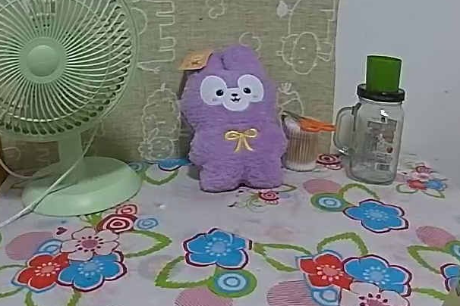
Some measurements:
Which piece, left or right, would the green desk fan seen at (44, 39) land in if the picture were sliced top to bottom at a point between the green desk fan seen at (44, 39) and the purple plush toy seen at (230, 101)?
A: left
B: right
A
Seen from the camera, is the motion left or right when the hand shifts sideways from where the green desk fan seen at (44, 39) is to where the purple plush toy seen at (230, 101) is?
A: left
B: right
B
